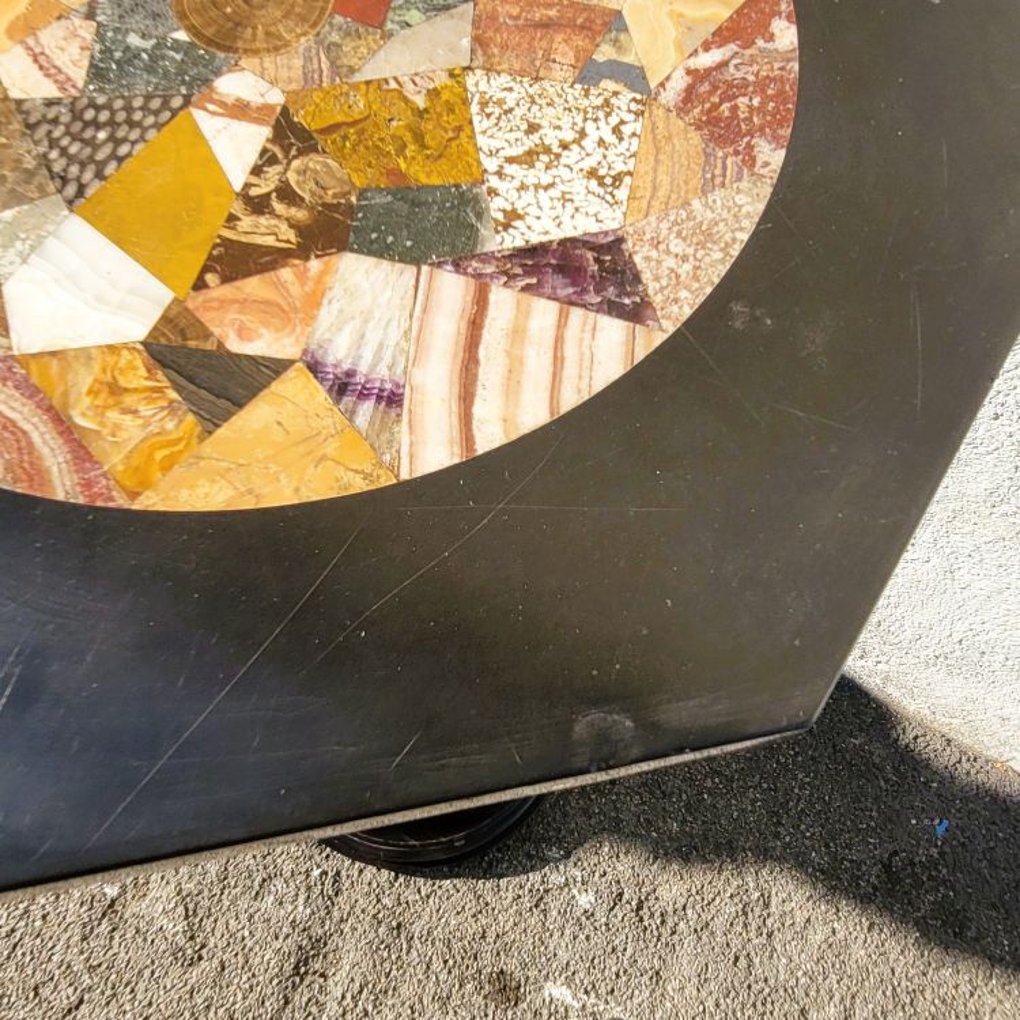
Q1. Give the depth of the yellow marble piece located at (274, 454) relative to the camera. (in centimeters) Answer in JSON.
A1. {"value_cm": 50.4}

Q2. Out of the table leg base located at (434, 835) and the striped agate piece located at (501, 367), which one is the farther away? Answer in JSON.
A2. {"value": "table leg base"}

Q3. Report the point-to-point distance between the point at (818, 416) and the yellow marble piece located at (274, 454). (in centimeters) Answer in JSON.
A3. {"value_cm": 22.7}

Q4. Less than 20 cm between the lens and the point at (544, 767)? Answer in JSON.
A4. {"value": false}

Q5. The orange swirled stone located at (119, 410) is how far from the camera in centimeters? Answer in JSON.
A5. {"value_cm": 49.4}

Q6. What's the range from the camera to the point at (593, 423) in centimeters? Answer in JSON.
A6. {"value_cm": 52.7}

